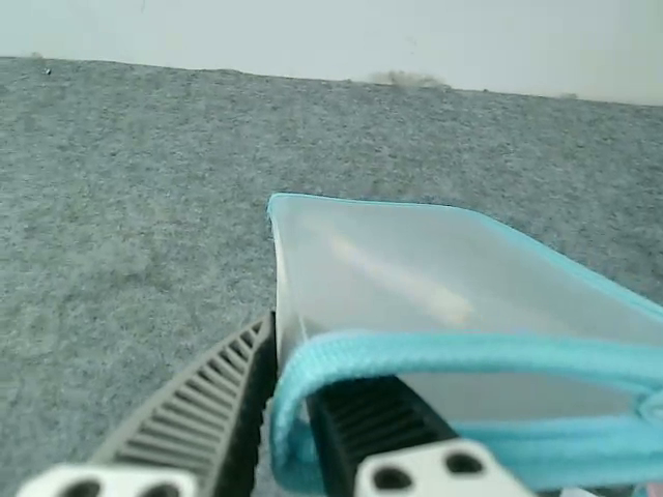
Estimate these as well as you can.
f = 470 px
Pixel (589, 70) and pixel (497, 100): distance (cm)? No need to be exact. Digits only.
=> 8
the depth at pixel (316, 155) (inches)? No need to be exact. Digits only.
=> 12
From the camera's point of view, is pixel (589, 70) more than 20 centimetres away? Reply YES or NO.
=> YES
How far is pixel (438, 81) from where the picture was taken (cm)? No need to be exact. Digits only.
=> 36
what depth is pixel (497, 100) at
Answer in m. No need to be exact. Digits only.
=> 0.35
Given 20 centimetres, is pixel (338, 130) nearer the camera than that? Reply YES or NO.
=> NO
